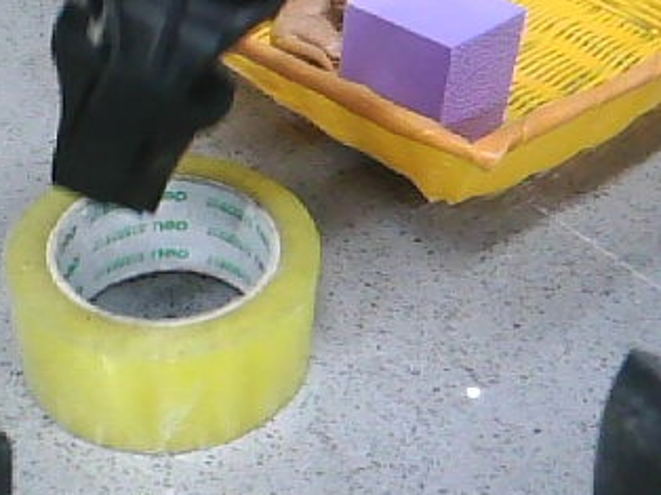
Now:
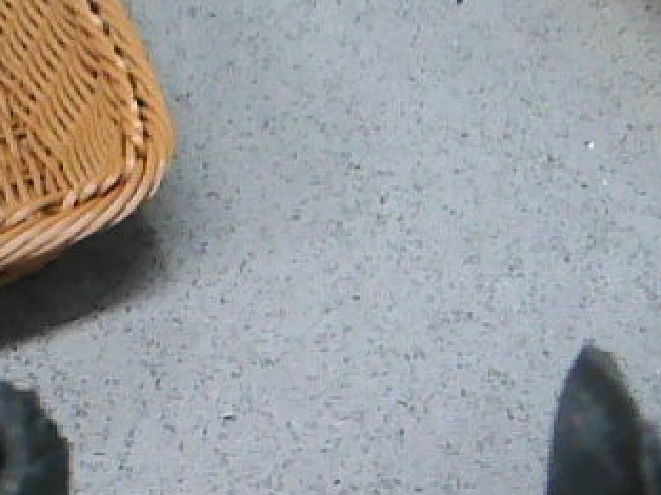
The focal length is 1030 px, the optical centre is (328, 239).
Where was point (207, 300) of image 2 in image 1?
out of view
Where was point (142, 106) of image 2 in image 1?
out of view
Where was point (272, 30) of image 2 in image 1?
out of view
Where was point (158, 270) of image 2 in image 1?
out of view
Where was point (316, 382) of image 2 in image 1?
out of view
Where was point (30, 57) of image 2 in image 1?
out of view
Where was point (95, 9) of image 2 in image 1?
out of view
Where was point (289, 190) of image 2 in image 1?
out of view
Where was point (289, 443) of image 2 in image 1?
out of view
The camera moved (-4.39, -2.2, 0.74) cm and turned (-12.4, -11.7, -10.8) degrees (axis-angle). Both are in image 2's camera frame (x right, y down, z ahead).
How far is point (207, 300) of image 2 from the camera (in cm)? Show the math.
In image 1: out of view, so can't triangulate
Estimated depth ~ 35.0 cm
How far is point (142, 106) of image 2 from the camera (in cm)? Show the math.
In image 1: out of view, so can't triangulate
Estimated depth ~ 31.3 cm
